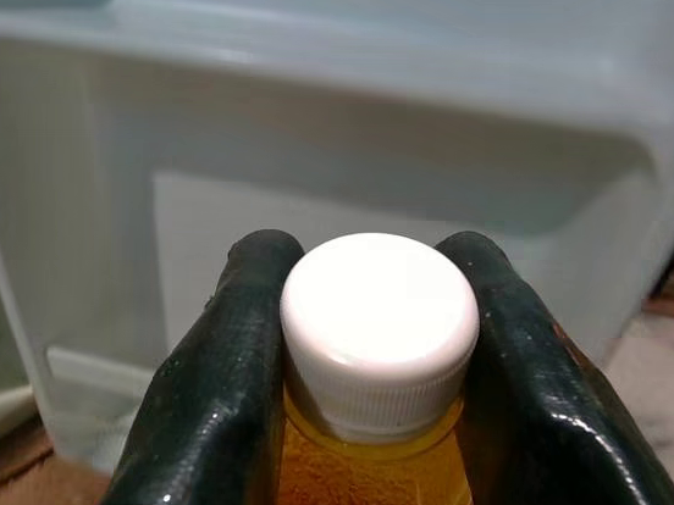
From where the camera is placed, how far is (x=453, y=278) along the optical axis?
73 millimetres

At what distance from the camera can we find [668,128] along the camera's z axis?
0.596ft

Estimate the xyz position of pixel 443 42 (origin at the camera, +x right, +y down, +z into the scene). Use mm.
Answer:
(49, -96, 221)

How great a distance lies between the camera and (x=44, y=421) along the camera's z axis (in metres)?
0.37

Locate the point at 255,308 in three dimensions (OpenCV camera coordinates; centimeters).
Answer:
(-1.2, 0.8, 6.9)

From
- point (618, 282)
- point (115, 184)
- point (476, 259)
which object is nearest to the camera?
point (476, 259)

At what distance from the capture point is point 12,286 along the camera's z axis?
0.30m

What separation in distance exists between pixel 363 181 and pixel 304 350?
21.7 centimetres

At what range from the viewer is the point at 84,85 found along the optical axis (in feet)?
0.91

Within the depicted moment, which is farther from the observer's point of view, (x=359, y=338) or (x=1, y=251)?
(x=1, y=251)

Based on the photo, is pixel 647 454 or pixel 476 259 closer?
pixel 647 454

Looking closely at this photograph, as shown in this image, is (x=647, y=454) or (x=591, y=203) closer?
(x=647, y=454)

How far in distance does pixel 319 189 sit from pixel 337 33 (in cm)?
9.0

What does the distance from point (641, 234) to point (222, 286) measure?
18.9cm

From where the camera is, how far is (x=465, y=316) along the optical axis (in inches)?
2.67

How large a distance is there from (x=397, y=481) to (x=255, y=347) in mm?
32

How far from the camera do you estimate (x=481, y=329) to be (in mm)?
71

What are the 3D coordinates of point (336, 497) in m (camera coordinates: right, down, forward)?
(0.000, 0.037, 0.076)

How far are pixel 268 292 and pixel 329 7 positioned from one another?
0.20 metres

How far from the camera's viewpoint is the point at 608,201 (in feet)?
0.72

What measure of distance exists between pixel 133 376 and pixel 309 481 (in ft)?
0.99

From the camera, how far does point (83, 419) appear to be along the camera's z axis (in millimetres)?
383

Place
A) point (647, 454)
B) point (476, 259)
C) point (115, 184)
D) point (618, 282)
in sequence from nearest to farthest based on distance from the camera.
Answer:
point (647, 454) → point (476, 259) → point (618, 282) → point (115, 184)
